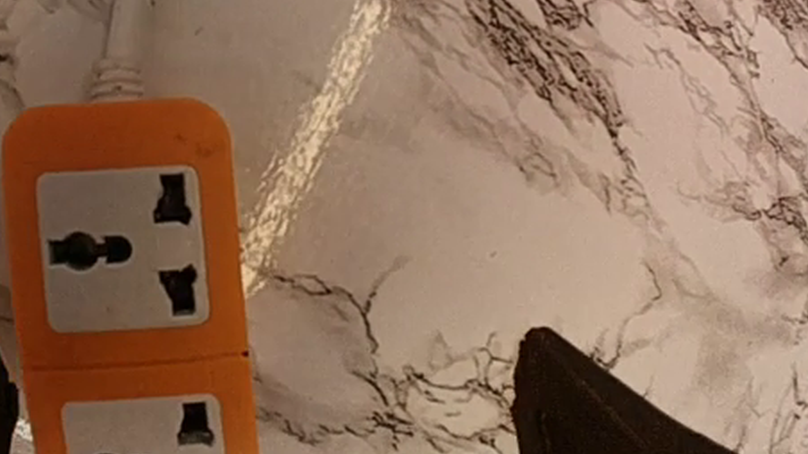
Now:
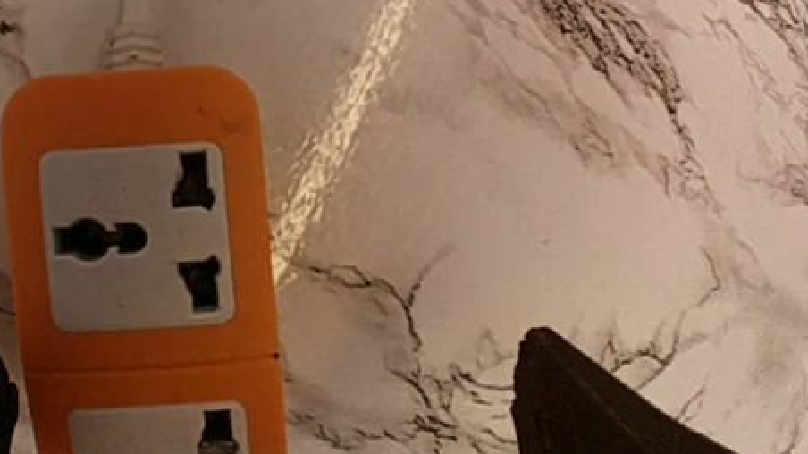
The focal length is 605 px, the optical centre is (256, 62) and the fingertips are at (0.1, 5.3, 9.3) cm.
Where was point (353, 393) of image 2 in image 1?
[316, 391]
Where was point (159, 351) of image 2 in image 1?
[143, 349]
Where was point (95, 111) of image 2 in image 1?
[86, 138]
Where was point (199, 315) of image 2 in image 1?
[178, 318]
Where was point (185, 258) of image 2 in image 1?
[165, 267]
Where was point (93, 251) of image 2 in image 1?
[84, 261]
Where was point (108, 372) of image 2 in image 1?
[97, 369]
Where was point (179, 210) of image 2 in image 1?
[160, 225]
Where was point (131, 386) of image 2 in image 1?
[118, 381]
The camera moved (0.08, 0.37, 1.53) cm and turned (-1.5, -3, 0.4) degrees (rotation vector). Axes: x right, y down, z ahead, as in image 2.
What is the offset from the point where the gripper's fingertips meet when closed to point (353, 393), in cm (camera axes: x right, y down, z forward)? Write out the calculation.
In image 1: (316, 391)
Lens distortion: too large to triangulate
Depth by eye ≈ 13.1 cm
Right of the camera ≈ 2.4 cm
Down from the camera ≈ 8.0 cm
From the fingertips = (right, down, depth) - fingertips = (2.4, 8.0, 13.1) - (0.1, 5.3, 9.3) = (2.3, 2.7, 3.8) cm
Is that point where the fingertips would close? no
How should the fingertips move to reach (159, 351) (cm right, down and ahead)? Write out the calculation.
In image 1: (143, 349)
Lens distortion: too large to triangulate
Depth by eye ≈ 9.9 cm
Right of the camera ≈ -1.7 cm
Down from the camera ≈ 5.1 cm
From the fingertips = (right, down, depth) - fingertips = (-1.7, 5.1, 9.9) - (0.1, 5.3, 9.3) = (-1.8, -0.2, 0.6) cm
Is that point where the fingertips would close? maybe
